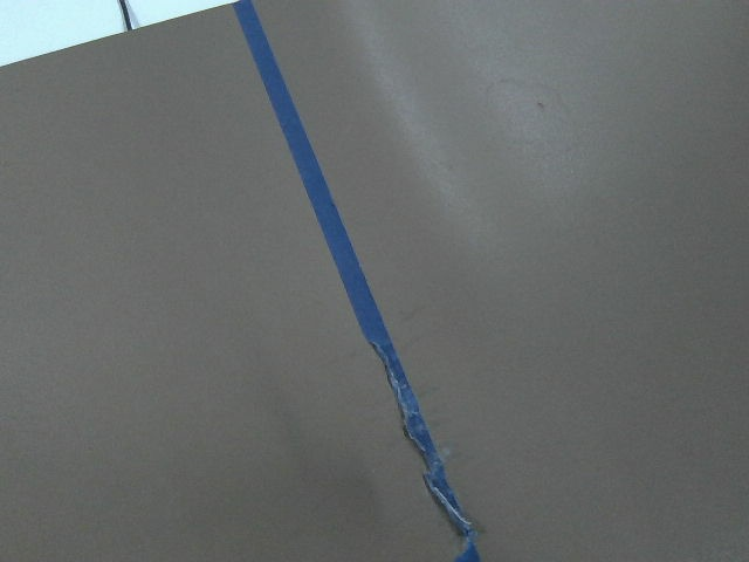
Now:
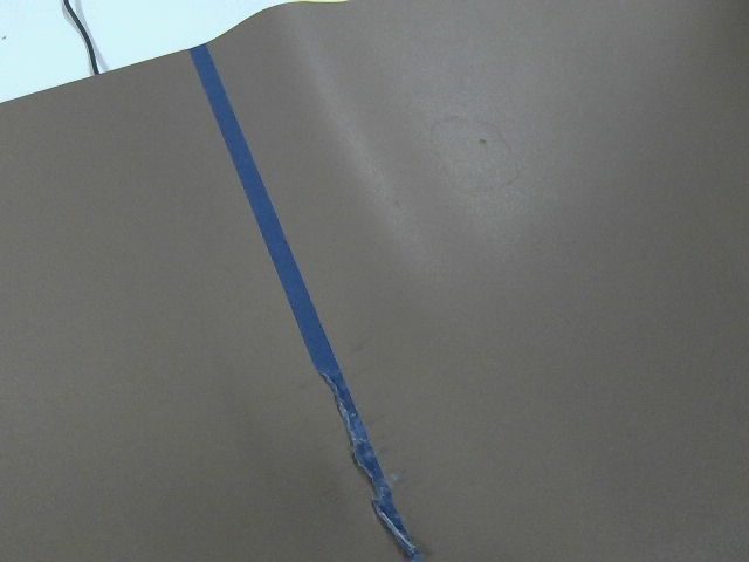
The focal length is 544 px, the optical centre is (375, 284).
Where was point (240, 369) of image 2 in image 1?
[286, 335]
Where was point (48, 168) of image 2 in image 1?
[87, 122]
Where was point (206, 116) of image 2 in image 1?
[250, 72]
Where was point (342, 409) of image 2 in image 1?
[392, 379]
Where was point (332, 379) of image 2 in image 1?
[383, 349]
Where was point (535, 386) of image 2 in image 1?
[595, 363]
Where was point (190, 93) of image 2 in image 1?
[233, 47]
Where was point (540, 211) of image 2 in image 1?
[601, 179]
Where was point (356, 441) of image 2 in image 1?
[407, 414]
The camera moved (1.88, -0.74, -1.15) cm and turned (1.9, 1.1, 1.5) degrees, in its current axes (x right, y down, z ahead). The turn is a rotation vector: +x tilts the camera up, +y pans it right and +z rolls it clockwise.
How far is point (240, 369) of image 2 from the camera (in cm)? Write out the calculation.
Same point in image 1: (286, 335)
Lens distortion: small
With the camera's turn undone = (286, 335) rotated by (-1.9, -1.1, -1.5) degrees = (277, 356)
Parallax in x = 277 - 240 = 37 px
Pixels from centre = 277 - 375 = -98 px
Depth = (focal length · move right - pixels from centre · move ahead) / parallax = (544 · 1.88 - (-98) · (-1.15)) / 37 = (1022.72 - 112.7) / 37 = 910.02 / 37 = 24.6 cm
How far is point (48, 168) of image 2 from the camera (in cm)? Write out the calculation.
Same point in image 1: (87, 122)
Lens distortion: small
With the camera's turn undone = (87, 122) rotated by (-1.9, -1.1, -1.5) degrees = (72, 148)
Parallax in x = 72 - 48 = 24 px
Pixels from centre = 72 - 375 = -303 px
Depth = (focal length · move right - pixels from centre · move ahead) / parallax = (544 · 1.88 - (-303) · (-1.15)) / 24 = (1022.72 - 348.45) / 24 = 674.27 / 24 = 28.1 cm
